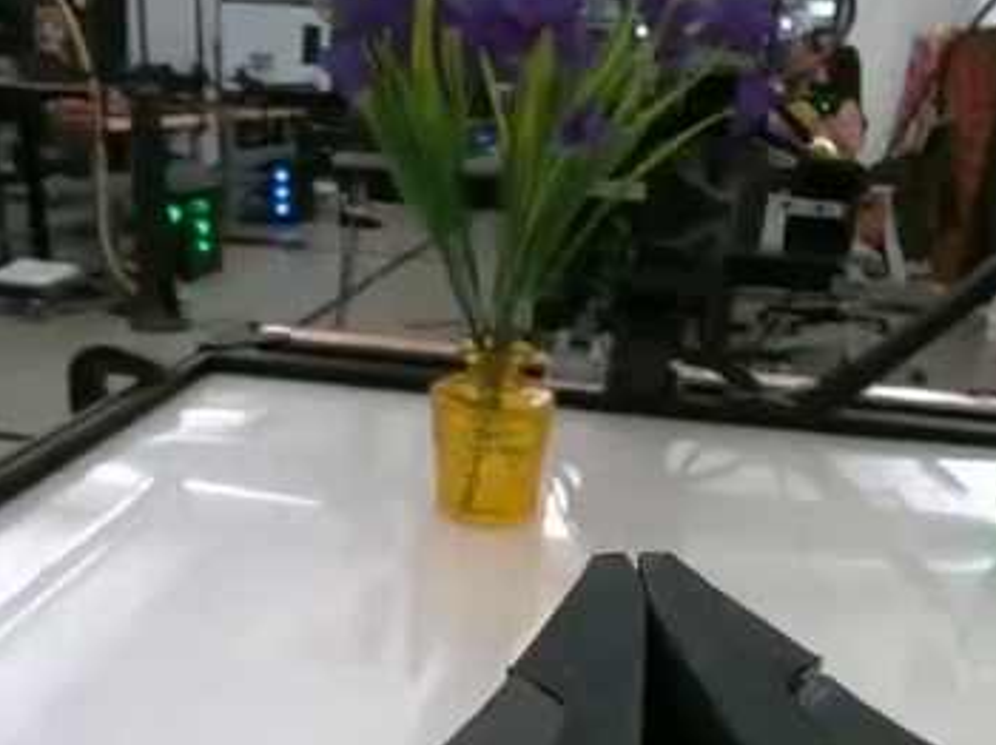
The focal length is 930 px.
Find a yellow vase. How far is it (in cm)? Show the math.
Pixel: (493, 402)
Endpoints: (489, 353), (500, 523)
Size in pixels = √((500 - 489)² + (523 - 353)²) = 170 px
Actual size ≈ 10.1 cm
Distance = focal length · actual size / size in pixels = 930 · 10.1 / 170 = 55.3 cm
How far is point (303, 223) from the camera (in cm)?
610.4
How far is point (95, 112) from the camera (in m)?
4.329
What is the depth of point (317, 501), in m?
0.561
